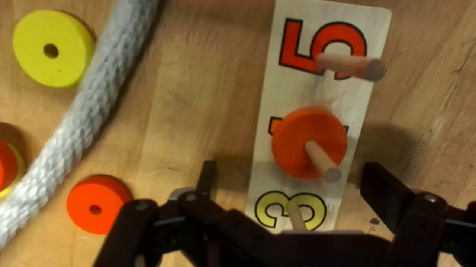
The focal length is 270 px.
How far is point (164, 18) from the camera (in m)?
0.137
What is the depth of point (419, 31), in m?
0.137
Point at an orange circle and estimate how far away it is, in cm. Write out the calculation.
Pixel: (292, 142)
Edge pixels: (276, 161), (341, 123)
Size in pixels = sqrt((341 - 276)**2 + (161 - 123)**2) = 75 px
Physical size ~ 3.7 cm
Distance from the camera = focal length * physical size / size in pixels = 270 * 3.7 / 75 = 13.3 cm
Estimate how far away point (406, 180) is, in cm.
16.4
